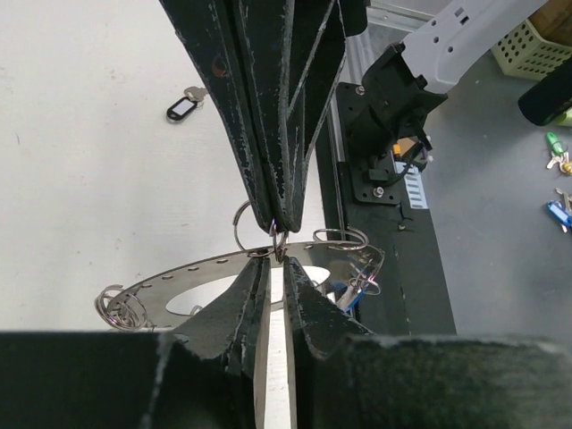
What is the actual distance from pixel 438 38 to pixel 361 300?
295 mm

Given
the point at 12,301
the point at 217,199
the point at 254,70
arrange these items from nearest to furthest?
1. the point at 254,70
2. the point at 12,301
3. the point at 217,199

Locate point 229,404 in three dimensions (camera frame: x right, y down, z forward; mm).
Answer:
(-8, 27, 55)

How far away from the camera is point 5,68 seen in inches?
17.27

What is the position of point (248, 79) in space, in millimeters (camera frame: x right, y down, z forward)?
(-11, -40, 114)

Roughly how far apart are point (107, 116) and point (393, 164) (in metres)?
0.38

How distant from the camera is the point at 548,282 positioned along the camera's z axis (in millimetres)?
559

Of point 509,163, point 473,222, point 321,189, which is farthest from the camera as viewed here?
point 509,163

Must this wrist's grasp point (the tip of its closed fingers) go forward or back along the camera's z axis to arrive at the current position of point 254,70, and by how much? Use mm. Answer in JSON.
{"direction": "back", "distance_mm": 38}

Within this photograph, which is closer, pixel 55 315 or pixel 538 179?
pixel 55 315

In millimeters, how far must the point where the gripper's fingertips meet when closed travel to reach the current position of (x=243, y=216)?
308

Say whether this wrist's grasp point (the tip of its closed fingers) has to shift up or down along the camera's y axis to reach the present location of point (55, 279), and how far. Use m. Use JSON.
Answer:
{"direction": "down", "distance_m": 0.043}

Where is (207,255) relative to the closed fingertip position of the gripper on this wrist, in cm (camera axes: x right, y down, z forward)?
(-8.2, 2.5, 27.3)

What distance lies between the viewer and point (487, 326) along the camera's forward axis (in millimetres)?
497

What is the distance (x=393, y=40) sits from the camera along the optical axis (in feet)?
2.21

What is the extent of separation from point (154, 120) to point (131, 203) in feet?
0.38

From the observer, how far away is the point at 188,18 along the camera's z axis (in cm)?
11.0

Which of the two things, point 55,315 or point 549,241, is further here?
point 549,241

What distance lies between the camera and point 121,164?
0.43m

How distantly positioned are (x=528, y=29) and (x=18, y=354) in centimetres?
84.2

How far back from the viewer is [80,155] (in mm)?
424

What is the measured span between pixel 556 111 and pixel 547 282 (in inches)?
12.35

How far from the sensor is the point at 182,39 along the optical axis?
11.3 cm

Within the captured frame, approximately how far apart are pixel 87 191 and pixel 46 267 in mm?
89

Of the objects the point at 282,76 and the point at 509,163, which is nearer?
the point at 282,76

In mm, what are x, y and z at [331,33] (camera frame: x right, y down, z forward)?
(17, -69, 148)

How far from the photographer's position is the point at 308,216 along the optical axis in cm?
48.0
